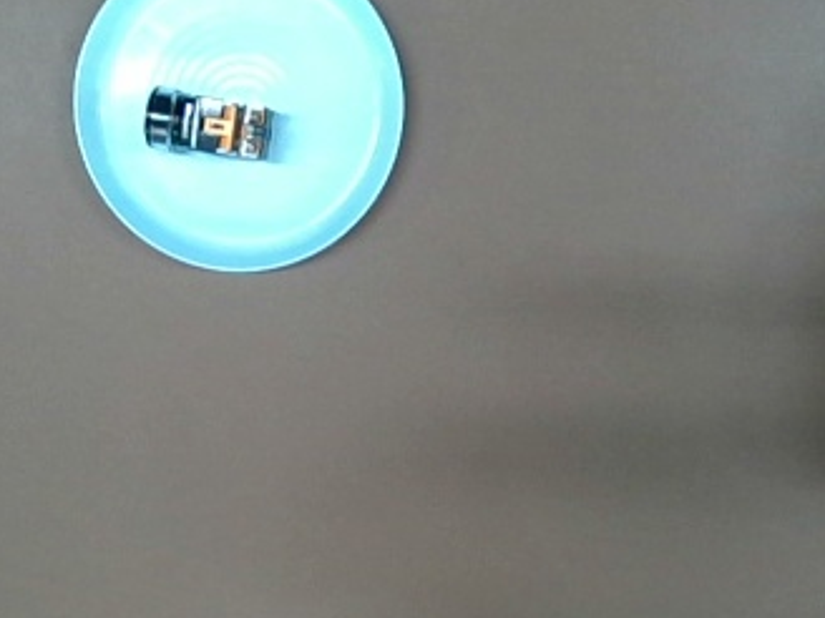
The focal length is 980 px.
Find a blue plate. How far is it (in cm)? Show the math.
Pixel: (242, 18)
Edges: (76, 103), (403, 103)
Size in pixels = 403 - 76 = 327 px
True size ~ 18.5 cm
Distance = focal length * true size / size in pixels = 980 * 18.5 / 327 = 55.4 cm
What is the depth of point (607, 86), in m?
0.556
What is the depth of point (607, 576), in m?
0.602
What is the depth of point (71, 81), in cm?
56.3
